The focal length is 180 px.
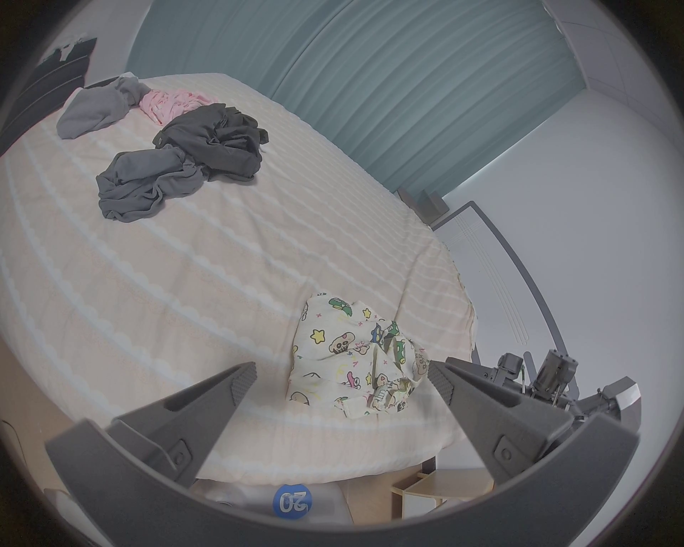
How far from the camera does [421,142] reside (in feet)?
4.083

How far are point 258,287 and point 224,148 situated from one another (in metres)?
0.277

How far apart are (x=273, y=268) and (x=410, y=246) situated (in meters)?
0.725

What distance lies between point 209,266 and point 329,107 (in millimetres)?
1474

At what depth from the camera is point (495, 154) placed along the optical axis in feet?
3.876

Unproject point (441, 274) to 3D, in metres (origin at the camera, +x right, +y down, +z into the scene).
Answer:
(0.461, 0.002, 0.785)

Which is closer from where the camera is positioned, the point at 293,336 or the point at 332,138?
the point at 293,336

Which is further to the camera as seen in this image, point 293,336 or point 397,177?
point 397,177

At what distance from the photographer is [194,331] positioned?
0.191 meters

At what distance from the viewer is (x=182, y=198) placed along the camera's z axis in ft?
0.837

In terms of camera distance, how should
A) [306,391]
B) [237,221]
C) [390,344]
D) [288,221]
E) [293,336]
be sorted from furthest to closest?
[288,221] → [390,344] → [237,221] → [293,336] → [306,391]

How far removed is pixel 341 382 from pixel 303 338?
85 mm

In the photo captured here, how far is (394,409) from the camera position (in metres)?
0.306

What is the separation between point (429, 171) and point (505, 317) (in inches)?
53.09

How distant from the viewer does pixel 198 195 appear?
0.924ft

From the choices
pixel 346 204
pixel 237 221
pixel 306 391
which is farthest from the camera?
pixel 346 204

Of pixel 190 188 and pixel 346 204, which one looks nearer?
pixel 190 188

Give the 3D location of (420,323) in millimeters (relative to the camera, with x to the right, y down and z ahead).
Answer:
(260, 164, 570)

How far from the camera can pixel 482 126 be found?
103.0 cm

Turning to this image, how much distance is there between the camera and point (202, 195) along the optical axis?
287 mm

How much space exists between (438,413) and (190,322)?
0.610 metres

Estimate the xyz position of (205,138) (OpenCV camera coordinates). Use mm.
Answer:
(-257, -255, 247)

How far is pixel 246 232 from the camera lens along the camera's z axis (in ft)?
1.045
